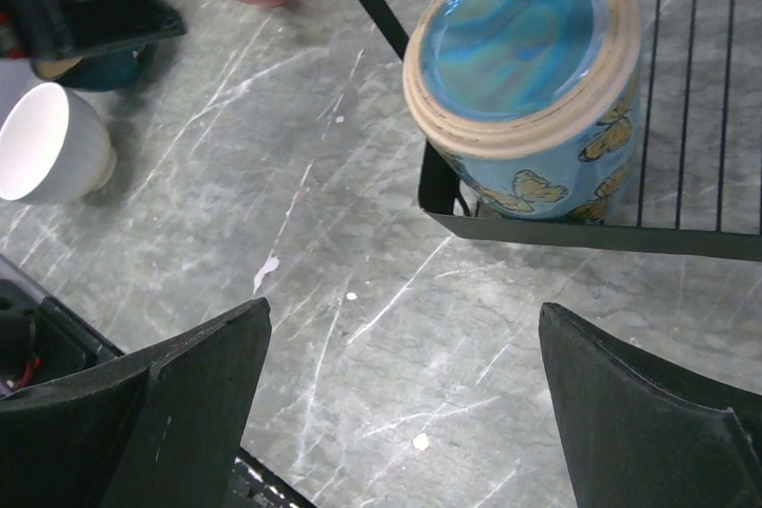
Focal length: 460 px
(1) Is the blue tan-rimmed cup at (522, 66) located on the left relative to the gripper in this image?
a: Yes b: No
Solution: b: No
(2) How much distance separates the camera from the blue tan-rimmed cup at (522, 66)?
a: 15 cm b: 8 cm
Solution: a: 15 cm
